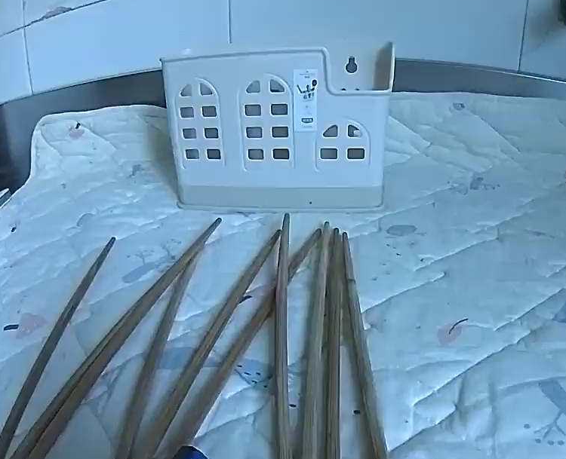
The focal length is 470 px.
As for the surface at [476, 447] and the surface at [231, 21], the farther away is the surface at [231, 21].
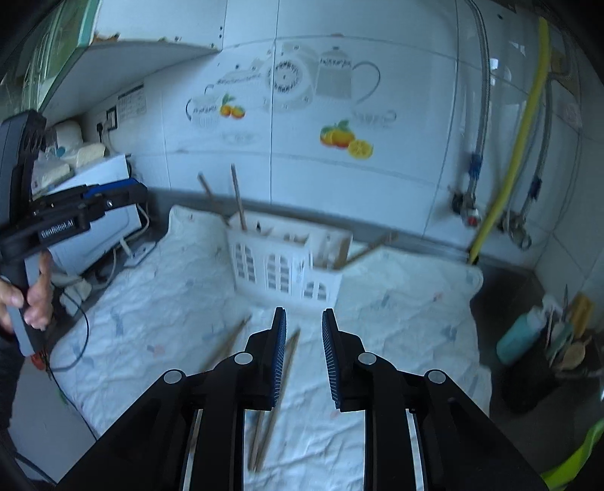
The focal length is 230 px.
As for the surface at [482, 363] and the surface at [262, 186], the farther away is the surface at [262, 186].
